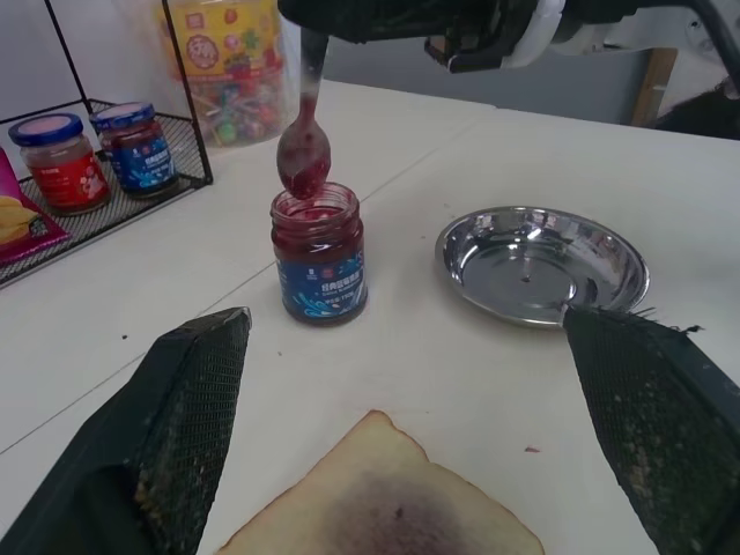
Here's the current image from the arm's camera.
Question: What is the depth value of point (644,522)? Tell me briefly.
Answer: Around 7.3 centimetres.

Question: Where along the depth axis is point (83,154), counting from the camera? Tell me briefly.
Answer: 41.8 centimetres from the camera.

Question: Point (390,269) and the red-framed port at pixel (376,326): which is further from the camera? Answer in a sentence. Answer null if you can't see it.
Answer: null

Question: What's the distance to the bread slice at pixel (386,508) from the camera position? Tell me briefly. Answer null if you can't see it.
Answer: Depth: 19.2 centimetres.

